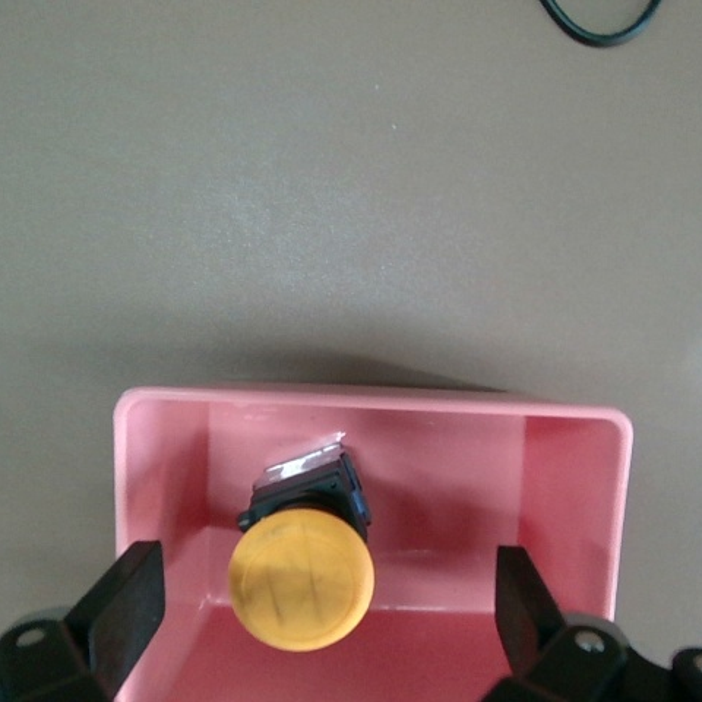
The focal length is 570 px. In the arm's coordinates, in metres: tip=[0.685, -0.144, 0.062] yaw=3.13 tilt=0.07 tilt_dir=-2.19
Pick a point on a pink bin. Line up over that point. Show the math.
Pink bin: pixel (369, 402)
Spot straight below the gripper: (335, 559)
Offset right in the picture ~ 0.010 m
Offset up in the picture ~ 0.045 m
Picture right, in the arm's axes = (cos(yaw), sin(yaw)) = (cos(3.13), sin(3.13)) = (-1.000, 0.012)
Picture up, in the arm's axes = (-sin(yaw), cos(yaw)) = (-0.012, -1.000)
Move = offset right * picture right + offset up * picture up = 0.010 * (-1.000, 0.012) + 0.045 * (-0.012, -1.000) = (-0.011, -0.045) m
Target = tip + move = (0.685, -0.144) + (-0.011, -0.045) = (0.674, -0.189) m
Length of the move = sqrt((-0.011)**2 + (-0.045)**2) = 0.046 m
Already lined up (within 0.02 m)? 0.046 >= 0.02, so no
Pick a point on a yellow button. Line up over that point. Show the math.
Yellow button: pixel (300, 578)
Spot straight below the gripper: (335, 559)
Offset right in the picture ~ -0.009 m
Offset up in the picture ~ 0.003 m
Picture right, in the arm's axes = (cos(yaw), sin(yaw)) = (cos(3.13), sin(3.13)) = (-1.000, 0.012)
Picture up, in the arm's axes = (-sin(yaw), cos(yaw)) = (-0.012, -1.000)
Move = offset right * picture right + offset up * picture up = -0.009 * (-1.000, 0.012) + 0.003 * (-0.012, -1.000) = (0.009, -0.003) m
Target = tip + move = (0.685, -0.144) + (0.009, -0.003) = (0.694, -0.147) m
Length of the move = sqrt(0.009**2 + (-0.003)**2) = 0.009 m
Already lined up (within 0.02 m)? 0.009 < 0.02, so yes
